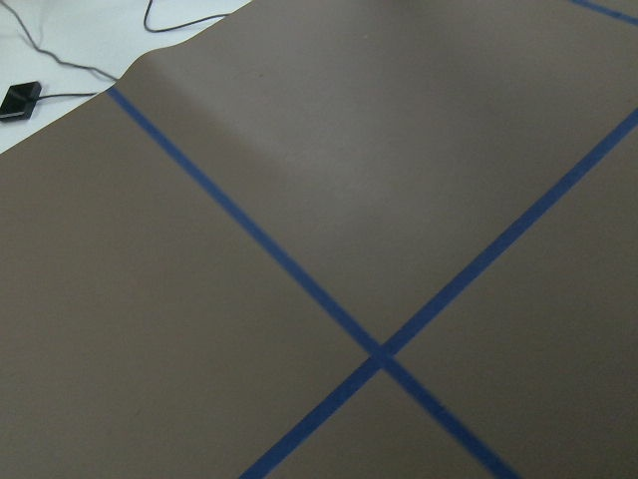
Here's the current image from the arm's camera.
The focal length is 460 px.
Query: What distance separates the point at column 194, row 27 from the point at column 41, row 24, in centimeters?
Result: 29.4cm
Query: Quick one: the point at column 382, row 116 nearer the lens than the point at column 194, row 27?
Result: yes
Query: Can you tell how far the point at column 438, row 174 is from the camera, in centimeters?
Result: 37.1cm
